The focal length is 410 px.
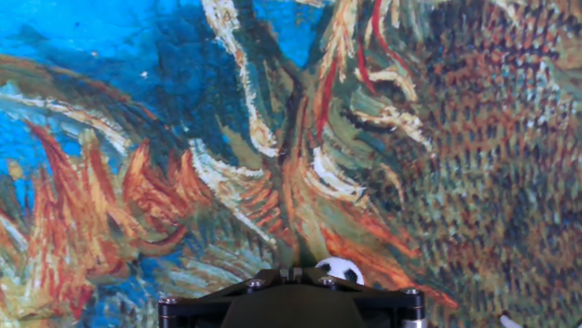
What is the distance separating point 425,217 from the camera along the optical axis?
0.929 ft

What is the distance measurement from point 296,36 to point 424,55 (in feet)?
0.283

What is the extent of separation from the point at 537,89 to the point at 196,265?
0.261 meters

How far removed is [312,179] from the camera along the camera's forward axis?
0.916 ft

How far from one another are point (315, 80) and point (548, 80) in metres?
0.159

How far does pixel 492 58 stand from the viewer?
0.914 feet

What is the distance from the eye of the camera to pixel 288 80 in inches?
10.84

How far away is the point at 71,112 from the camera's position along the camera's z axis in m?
0.271

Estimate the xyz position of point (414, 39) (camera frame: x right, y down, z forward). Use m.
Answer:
(0.080, -0.087, 0.276)

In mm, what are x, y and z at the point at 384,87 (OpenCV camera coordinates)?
(60, -56, 277)

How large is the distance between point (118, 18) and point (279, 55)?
10.7 cm

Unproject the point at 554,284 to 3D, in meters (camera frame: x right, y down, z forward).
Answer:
(0.182, 0.080, 0.288)

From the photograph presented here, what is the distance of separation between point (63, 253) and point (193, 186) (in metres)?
0.098

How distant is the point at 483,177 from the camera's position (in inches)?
11.11

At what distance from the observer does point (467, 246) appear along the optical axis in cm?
28.5

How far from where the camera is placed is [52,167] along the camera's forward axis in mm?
272

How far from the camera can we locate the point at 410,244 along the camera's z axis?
11.14 inches

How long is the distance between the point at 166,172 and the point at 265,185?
0.220ft
